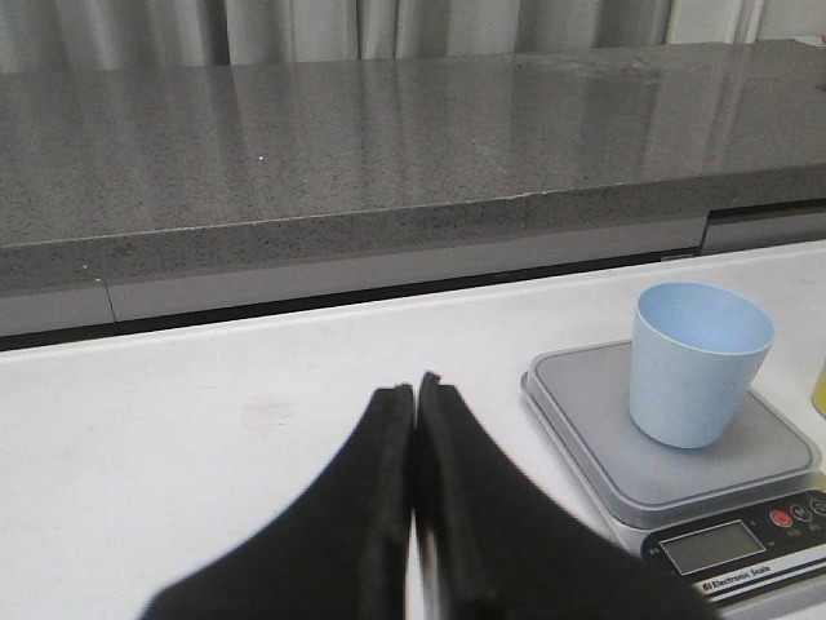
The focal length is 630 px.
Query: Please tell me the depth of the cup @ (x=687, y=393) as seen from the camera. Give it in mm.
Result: Roughly 361 mm from the viewpoint.
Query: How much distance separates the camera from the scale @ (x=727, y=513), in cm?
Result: Depth: 37.0 cm.
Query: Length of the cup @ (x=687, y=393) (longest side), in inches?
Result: That's around 3.9 in.
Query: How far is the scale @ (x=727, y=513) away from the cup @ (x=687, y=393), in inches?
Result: I get 3.0 in.
